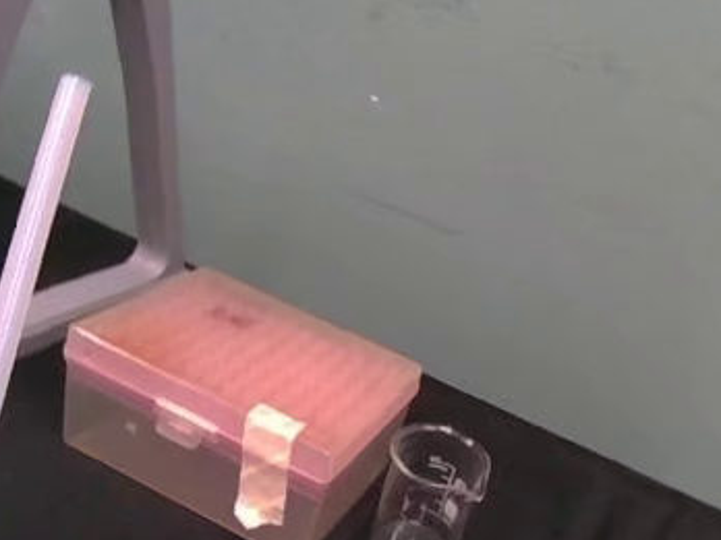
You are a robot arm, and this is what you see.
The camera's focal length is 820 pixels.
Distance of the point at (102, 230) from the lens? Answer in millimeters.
520 millimeters

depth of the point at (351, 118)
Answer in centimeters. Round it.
73 centimeters

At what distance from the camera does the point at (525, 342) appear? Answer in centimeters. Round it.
72 centimeters

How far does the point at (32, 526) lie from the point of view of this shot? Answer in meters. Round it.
0.30 meters

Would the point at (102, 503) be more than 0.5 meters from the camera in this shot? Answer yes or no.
No

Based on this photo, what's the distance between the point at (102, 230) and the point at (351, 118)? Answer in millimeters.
282 millimeters

